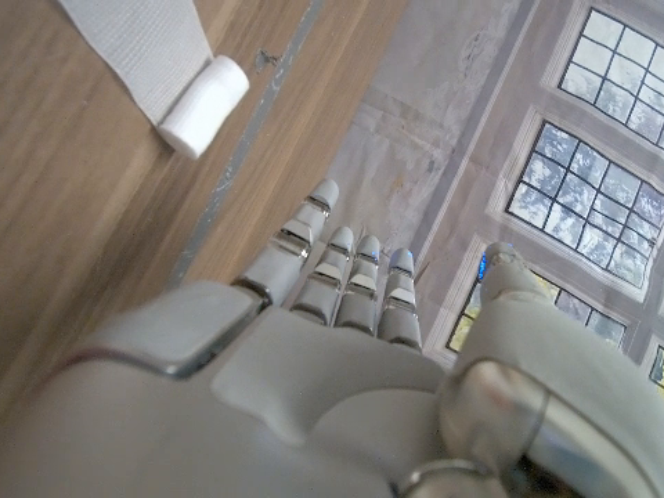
Distance from the roll at <204, 103> to the point at <68, 130>? Reply in plain English.
The direct distance between the point at <68, 130> and the roll at <204, 103> works out to 61 mm.
Checking: how far is the roll at <204, 103> from my camera right now? Reply in plain English.
In camera coordinates, the roll at <204, 103> has a depth of 182 mm.
Give me the depth of the point at <85, 35>. Reply in plain English.
From where the picture was taken, the point at <85, 35> is about 132 mm away.
In this picture, how far from the camera is the point at <105, 187>? Reply in plain English.
In this image, the depth of the point at <105, 187> is roughly 169 mm.
What's the camera depth reading for the point at <531, 72>? Reply in plain English.
As far as I can tell, the point at <531, 72> is 507 mm from the camera.
